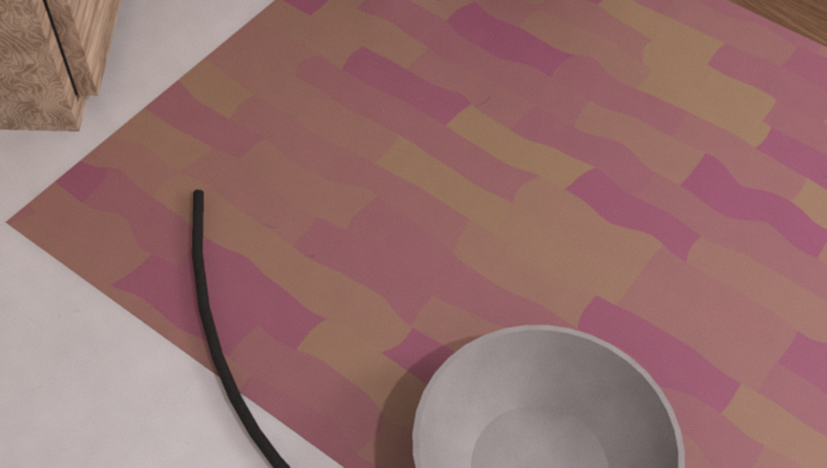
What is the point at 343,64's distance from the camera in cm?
68.9

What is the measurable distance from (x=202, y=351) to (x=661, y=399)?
24.1 centimetres

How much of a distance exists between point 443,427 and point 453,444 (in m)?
0.011

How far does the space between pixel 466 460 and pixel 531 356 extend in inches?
2.49

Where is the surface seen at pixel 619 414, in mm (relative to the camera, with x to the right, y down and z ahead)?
(105, 92, 532)

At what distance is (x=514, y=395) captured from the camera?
0.544m

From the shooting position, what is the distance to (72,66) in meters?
0.629

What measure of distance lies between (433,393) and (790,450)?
0.189 m

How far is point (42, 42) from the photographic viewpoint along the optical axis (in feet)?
1.931

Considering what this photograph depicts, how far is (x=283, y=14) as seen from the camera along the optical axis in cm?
71.5

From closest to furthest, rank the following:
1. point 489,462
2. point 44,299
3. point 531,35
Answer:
1. point 489,462
2. point 44,299
3. point 531,35

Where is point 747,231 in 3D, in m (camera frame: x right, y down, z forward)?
(0.198, -0.001, 0.619)

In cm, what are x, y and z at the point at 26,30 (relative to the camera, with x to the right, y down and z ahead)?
(-21.5, -11.3, 58.1)

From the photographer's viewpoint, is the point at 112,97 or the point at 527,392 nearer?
the point at 527,392

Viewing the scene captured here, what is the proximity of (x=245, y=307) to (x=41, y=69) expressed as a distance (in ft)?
0.608

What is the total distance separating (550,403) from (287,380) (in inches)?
5.47

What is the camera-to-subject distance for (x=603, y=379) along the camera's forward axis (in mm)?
536

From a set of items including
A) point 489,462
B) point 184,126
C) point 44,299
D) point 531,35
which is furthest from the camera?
point 531,35

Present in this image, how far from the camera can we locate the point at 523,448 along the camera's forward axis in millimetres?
531

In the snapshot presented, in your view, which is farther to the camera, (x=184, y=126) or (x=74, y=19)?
(x=184, y=126)

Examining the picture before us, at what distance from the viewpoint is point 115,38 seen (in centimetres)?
69.9

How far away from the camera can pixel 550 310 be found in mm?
584
